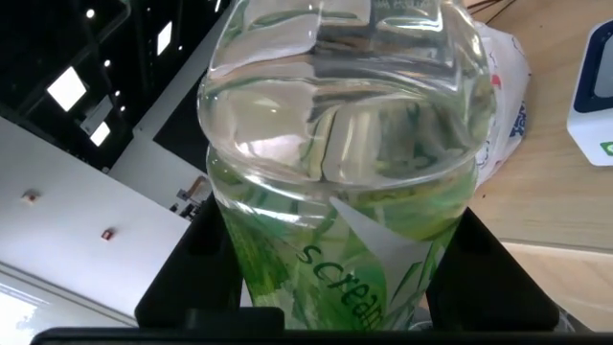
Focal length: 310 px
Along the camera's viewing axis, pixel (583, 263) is 254 millimetres out.
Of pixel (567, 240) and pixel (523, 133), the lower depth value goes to pixel (567, 240).
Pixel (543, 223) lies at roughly 287 millimetres from the camera.
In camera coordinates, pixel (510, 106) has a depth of 382 millimetres.
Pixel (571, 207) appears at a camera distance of 277 millimetres.
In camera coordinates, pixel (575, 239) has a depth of 261 millimetres.
